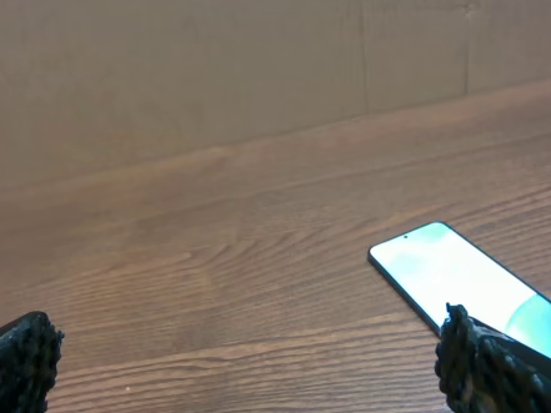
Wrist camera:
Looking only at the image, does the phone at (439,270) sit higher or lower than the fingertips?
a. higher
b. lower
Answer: a
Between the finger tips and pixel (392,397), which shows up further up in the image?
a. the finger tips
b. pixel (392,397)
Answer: a
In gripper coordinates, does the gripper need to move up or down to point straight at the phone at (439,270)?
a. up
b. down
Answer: b
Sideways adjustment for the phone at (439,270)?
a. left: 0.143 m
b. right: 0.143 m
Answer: b
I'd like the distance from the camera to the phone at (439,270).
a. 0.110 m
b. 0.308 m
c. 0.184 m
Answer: b
